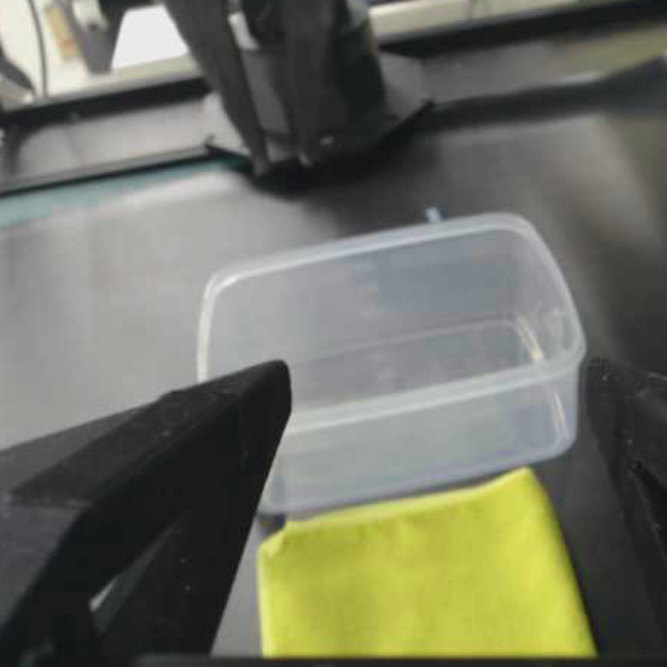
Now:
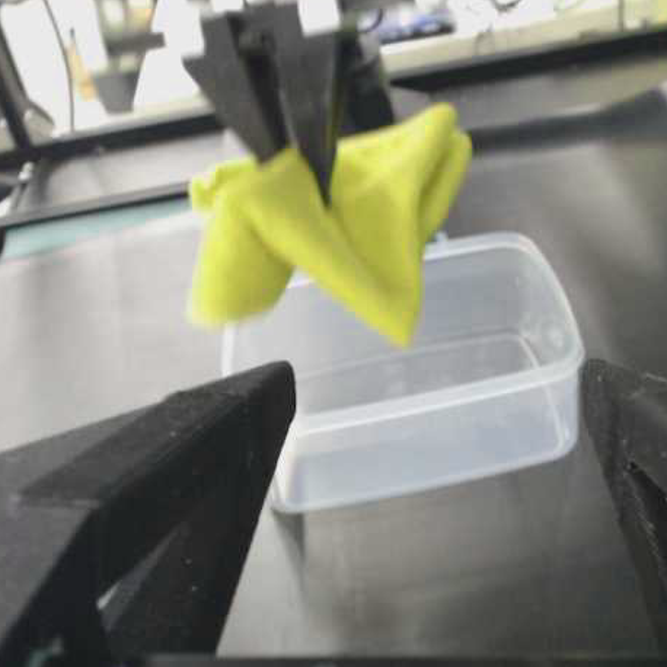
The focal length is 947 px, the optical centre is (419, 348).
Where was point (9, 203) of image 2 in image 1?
out of view
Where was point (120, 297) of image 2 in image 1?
[93, 276]
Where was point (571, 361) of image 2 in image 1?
[572, 356]
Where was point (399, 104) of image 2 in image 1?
[389, 71]
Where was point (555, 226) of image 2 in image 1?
[553, 204]
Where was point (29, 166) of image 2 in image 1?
[0, 134]
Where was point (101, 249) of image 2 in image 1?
[74, 224]
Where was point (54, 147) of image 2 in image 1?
[26, 114]
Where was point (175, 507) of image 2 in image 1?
on the gripper
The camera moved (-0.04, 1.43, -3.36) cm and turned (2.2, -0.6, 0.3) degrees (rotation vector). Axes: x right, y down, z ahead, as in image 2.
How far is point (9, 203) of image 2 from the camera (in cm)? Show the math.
In image 1: out of view, so can't triangulate
Depth: about 82.6 cm
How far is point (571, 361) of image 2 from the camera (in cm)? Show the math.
In image 1: (572, 356)
Lens distortion: small
With the camera's turn undone = (572, 356) rotated by (-2.2, 0.6, -0.3) degrees = (582, 392)
Shift in y = 392 - 361 = 31 px
Pixels from centre = 392 - 348 = 44 px
Depth = (focal length * move down - pixels from centre * move ahead) / shift = (947 * 1.43 - 44 * (-3.36)) / 31 = (1354.21 - (-147.84)) / 31 = 1502.05 / 31 = 48.5 cm
